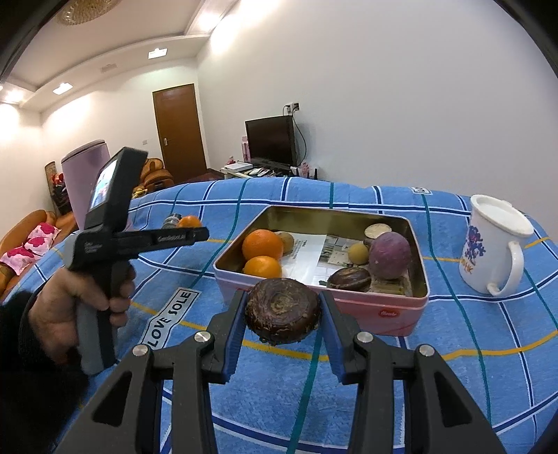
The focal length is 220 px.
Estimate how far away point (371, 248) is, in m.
0.218
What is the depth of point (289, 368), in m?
0.149
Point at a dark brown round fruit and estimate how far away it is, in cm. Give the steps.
Pixel: (282, 311)
Edges: (247, 303), (318, 322)
Size in the image = √((318 − 247)² + (322 − 303)²) = 73 px
Physical size ≈ 3.7 cm
Distance = focal length × physical size / size in the image = 220 × 3.7 / 73 = 11.2 cm
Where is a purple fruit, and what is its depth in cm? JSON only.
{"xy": [390, 256], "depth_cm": 19.8}
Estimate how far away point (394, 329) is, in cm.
15.9
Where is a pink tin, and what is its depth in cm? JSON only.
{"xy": [394, 314], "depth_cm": 15.0}
